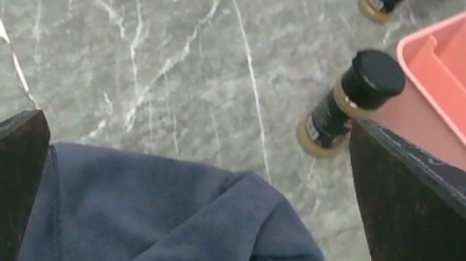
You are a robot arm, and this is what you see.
The distance between the lens and the black-capped jar seen at <373, 80> is 36.6 centimetres.
To center on the black-capped jar seen at <373, 80>, the arm must translate right.
